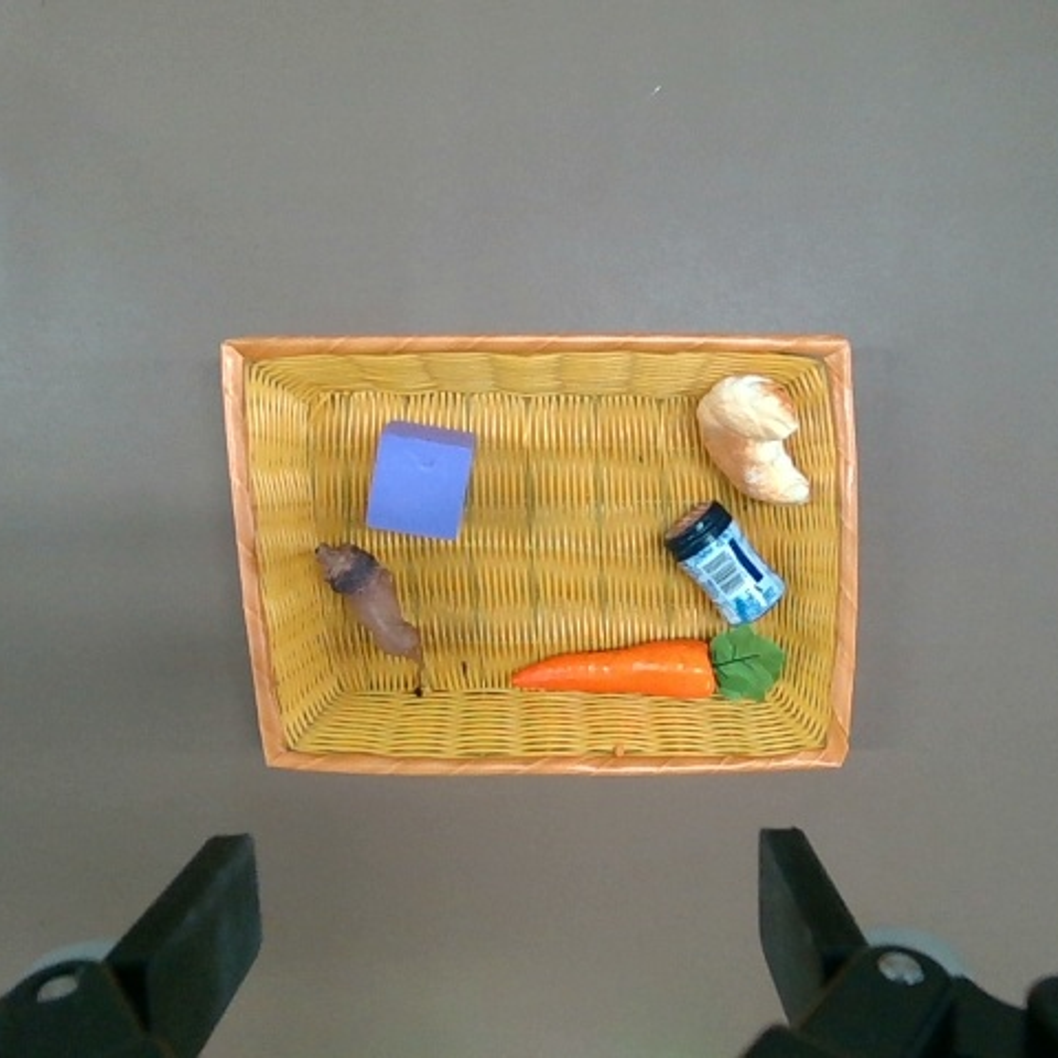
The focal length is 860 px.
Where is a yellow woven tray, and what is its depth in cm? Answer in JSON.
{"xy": [265, 578], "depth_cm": 55.2}
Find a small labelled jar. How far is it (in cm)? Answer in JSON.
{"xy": [732, 565], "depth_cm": 56.5}
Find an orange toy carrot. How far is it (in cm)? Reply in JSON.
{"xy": [618, 668], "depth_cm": 59.9}
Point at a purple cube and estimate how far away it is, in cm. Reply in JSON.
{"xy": [424, 477], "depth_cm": 53.7}
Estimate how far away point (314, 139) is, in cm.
57.1
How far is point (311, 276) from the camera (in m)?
0.584
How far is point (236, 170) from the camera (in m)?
0.574
